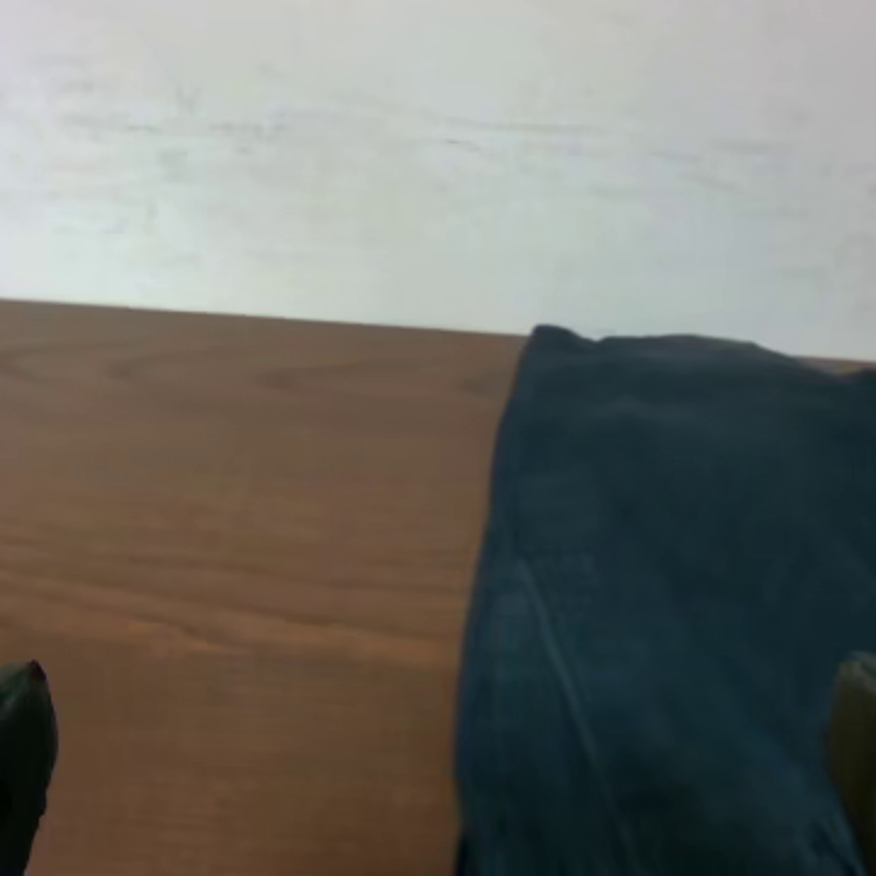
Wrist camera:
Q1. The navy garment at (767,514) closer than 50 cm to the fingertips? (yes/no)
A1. yes

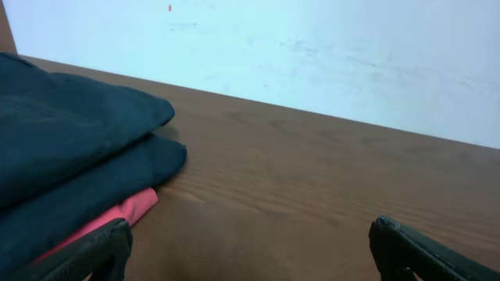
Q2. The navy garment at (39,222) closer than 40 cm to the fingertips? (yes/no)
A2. yes

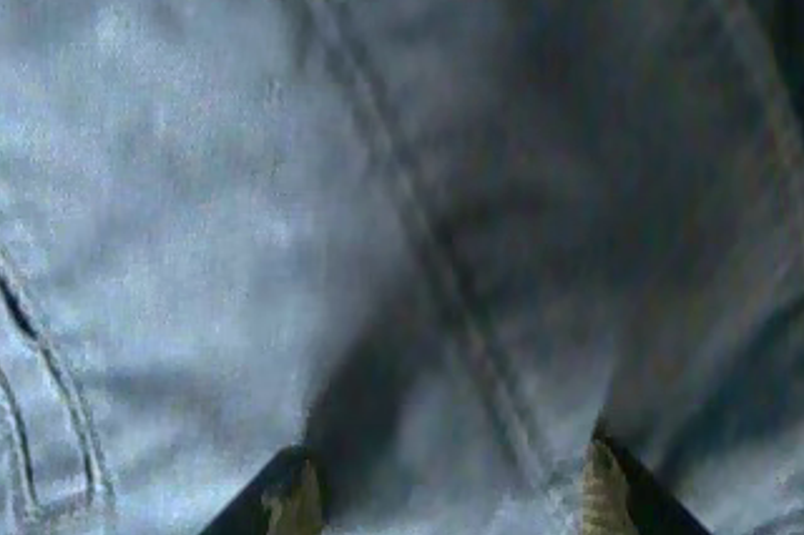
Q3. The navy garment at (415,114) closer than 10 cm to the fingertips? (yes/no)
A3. yes

